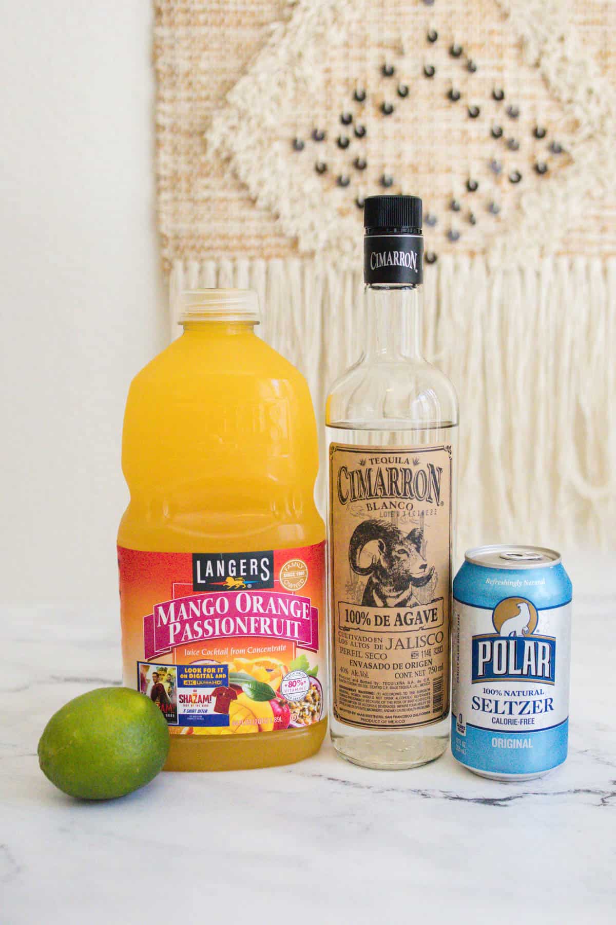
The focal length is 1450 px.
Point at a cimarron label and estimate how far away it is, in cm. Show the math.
Position in the image: (390, 585)
Opposite edges: (390, 448), (390, 726)
Size in the image = 726 - 448 = 278 px
Physical size ≈ 15.5 cm
Distance = focal length × physical size / size in the image = 1450 × 15.5 / 278 = 80.8 cm
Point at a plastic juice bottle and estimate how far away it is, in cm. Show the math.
Position in the image: (225, 545)
Opposite edges: (210, 290), (235, 767)
Size in the image = √((235 - 210)² + (767 - 290)²) = 478 px
Physical size ≈ 27.1 cm
Distance = focal length × physical size / size in the image = 1450 × 27.1 / 478 = 82.2 cm
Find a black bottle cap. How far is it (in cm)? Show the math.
Position in the image: (392, 240)
Opposite edges: (391, 196), (393, 285)
Size in the image = √((393 - 391)² + (285 - 196)²) = 89 px
Physical size ≈ 4.8 cm
Distance = focal length × physical size / size in the image = 1450 × 4.8 / 89 = 78.2 cm
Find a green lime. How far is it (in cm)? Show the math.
Position in the image: (104, 744)
Opposite edges: (41, 766), (166, 722)
Size in the image = √((166 - 41)² + (766 - 722)²) = 133 px
Physical size ≈ 7.0 cm
Distance = focal length × physical size / size in the image = 1450 × 7.0 / 133 = 76.3 cm
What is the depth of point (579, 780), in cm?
80.2
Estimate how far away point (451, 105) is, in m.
1.061
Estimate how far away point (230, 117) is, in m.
1.055
